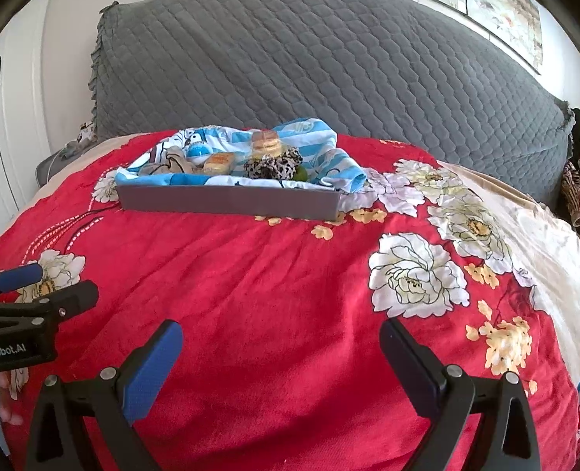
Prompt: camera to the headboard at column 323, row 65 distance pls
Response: approximately 53.9 cm

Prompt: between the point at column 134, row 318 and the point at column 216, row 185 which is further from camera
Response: the point at column 216, row 185

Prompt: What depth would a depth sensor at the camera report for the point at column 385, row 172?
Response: approximately 37.9 cm

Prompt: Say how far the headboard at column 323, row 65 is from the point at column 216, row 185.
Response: approximately 53.4 cm

